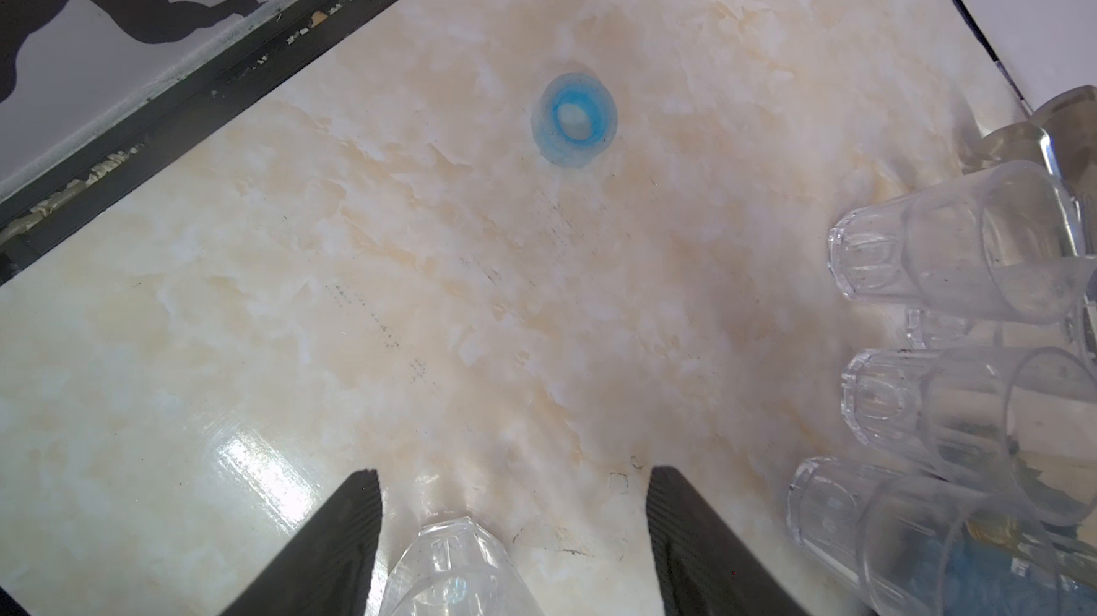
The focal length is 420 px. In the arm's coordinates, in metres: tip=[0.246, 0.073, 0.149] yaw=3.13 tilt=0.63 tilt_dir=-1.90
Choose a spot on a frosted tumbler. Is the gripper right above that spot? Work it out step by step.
Frosted tumbler: pixel (988, 414)
Going straight down, the gripper lands at: (450, 392)
Offset right in the picture: about 0.263 m
Offset up in the picture: about -0.010 m
Picture right, in the arm's axes = (cos(yaw), sin(yaw)) = (cos(3.13), sin(3.13)) = (-1.000, 0.012)
Picture up, in the arm's axes = (-sin(yaw), cos(yaw)) = (-0.012, -1.000)
Move = offset right * picture right + offset up * picture up = 0.263 * (-1.000, 0.012) + (-0.010) * (-0.012, -1.000) = (-0.263, 0.013) m
New position = tip + move = (0.246, 0.073) + (-0.263, 0.013) = (-0.017, 0.086) m
Length of the move = sqrt((-0.263)^2 + 0.013^2) = 0.263 m
Lined up (within 0.02 m)? 0.263 >= 0.02, so no
